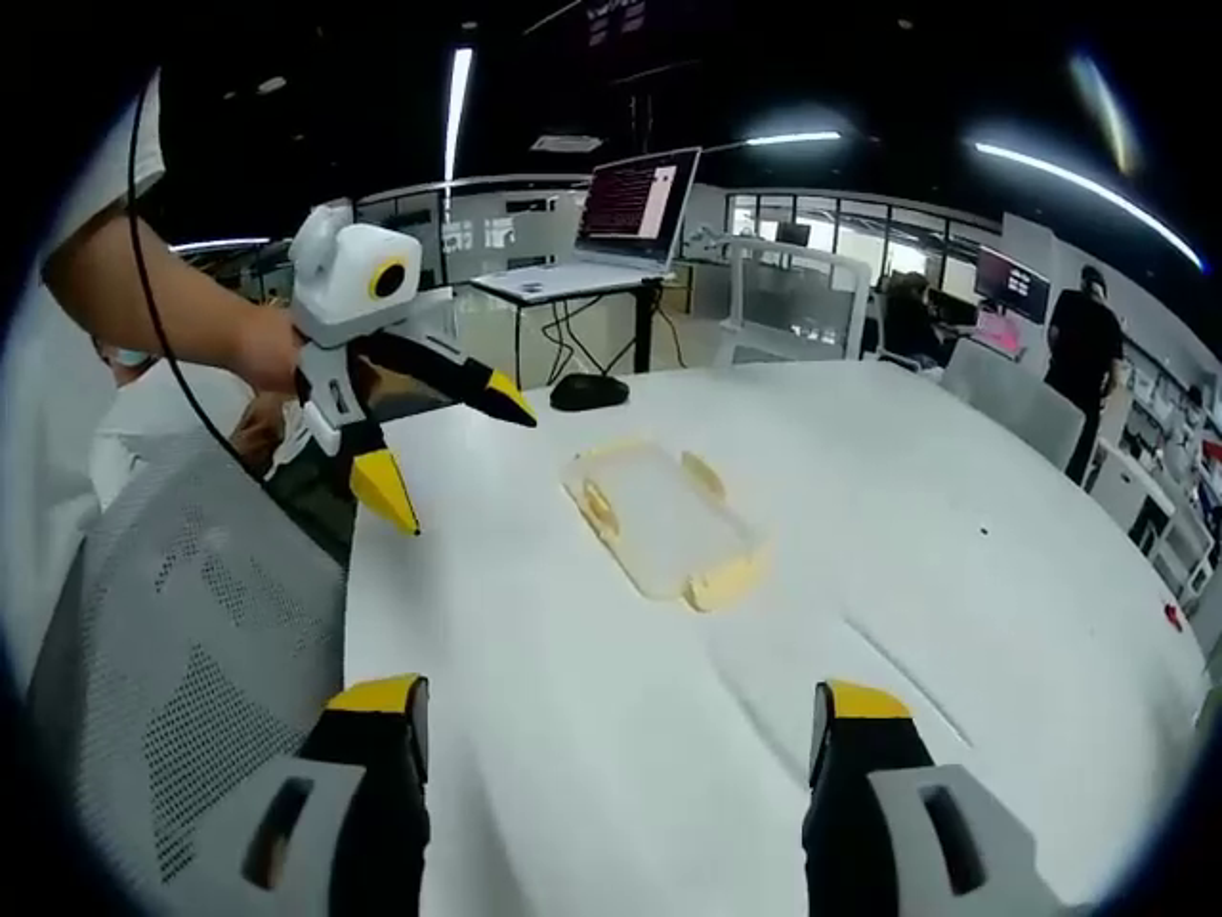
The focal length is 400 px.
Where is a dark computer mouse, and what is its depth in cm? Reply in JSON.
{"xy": [579, 392], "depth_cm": 49.7}
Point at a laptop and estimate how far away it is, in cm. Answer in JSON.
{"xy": [638, 195], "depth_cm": 60.2}
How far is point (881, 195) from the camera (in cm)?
328.0
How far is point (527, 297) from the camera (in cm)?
50.0
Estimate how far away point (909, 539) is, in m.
0.306
